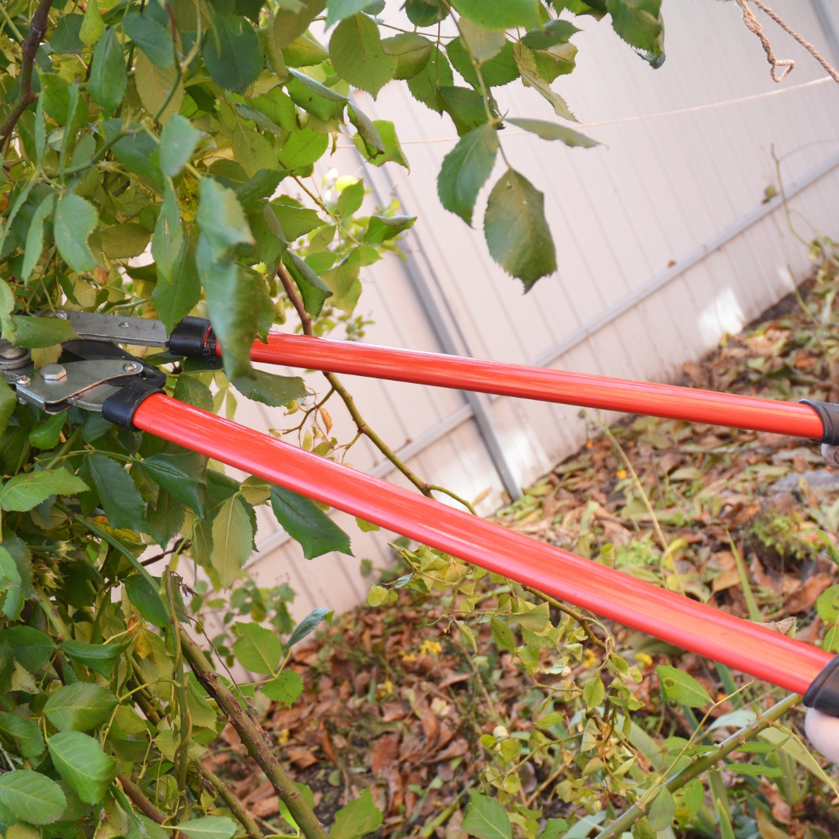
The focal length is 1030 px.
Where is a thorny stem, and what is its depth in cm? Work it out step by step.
Position in the image: (355, 408)
Edges: (277, 265), (468, 510)
Apparent size = sqrt((468 - 277)^2 + (510 - 265)^2) = 311 px
Actual size ≈ 23.7 cm
Distance = focal length * actual size / apparent size = 1030 * 23.7 / 311 = 78.5 cm
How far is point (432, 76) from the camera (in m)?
0.48
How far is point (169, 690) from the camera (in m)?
0.62
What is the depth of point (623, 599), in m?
0.45
